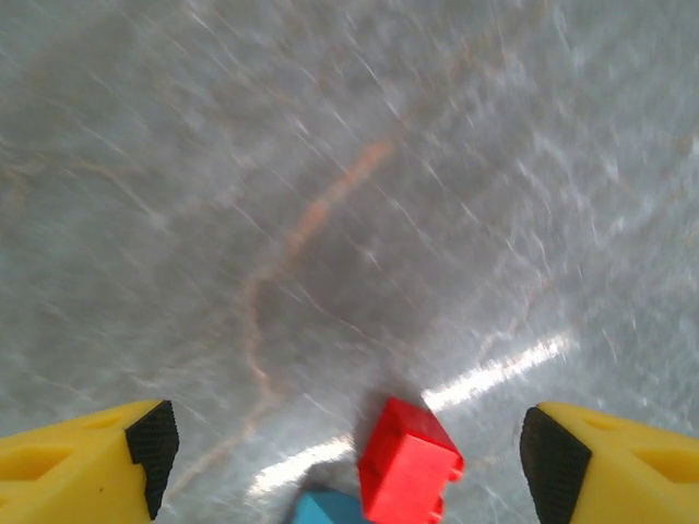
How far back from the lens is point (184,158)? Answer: 6.2 inches
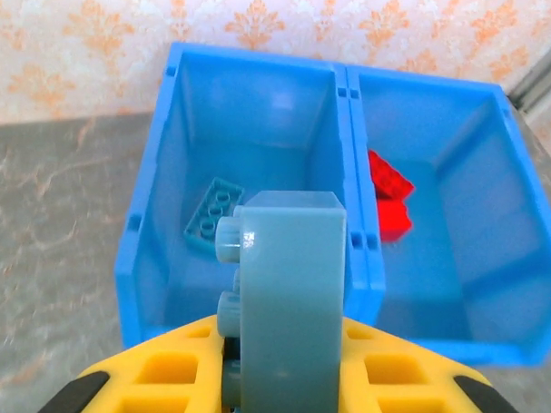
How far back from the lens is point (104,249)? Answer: 12.6 inches
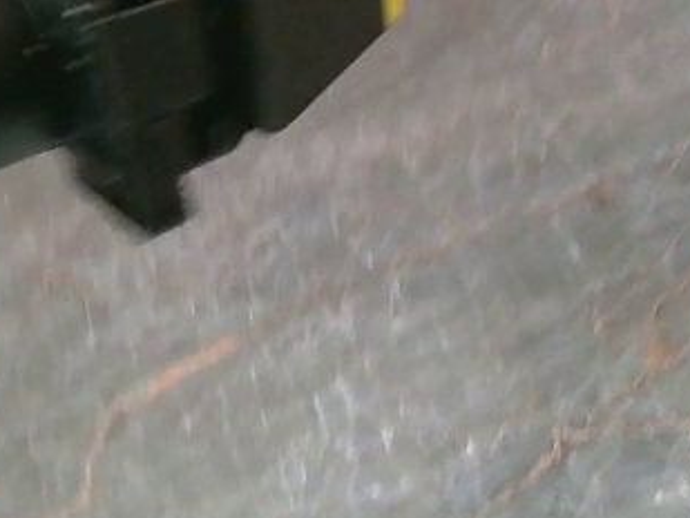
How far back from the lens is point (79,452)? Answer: 17.0 inches
